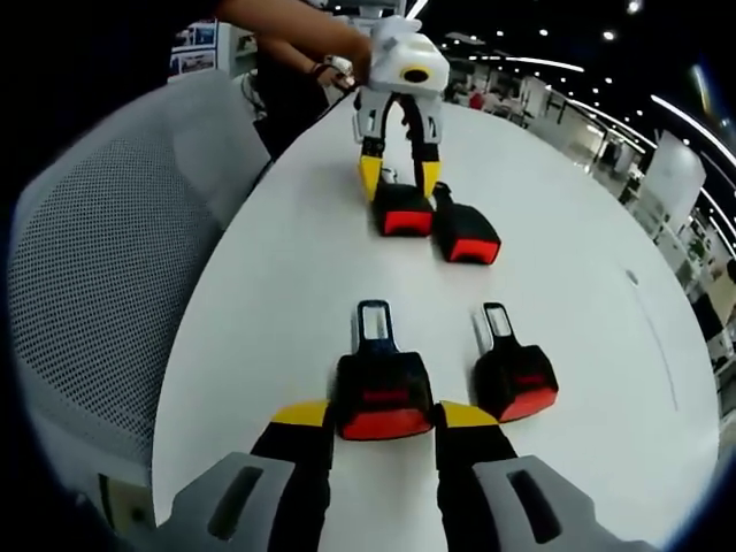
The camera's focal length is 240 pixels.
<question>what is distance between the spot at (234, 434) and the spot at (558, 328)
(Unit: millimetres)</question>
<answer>About 270 millimetres apart.</answer>
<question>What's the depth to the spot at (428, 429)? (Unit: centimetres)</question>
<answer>10.3 centimetres from the camera.</answer>
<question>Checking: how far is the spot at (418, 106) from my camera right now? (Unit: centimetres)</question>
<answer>The camera is 21.6 centimetres from the spot at (418, 106).</answer>
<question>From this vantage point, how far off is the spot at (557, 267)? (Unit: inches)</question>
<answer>About 9.3 inches.</answer>
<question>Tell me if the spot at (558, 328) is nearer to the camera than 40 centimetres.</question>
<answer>yep</answer>
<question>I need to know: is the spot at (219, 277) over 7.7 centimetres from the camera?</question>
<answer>yep</answer>
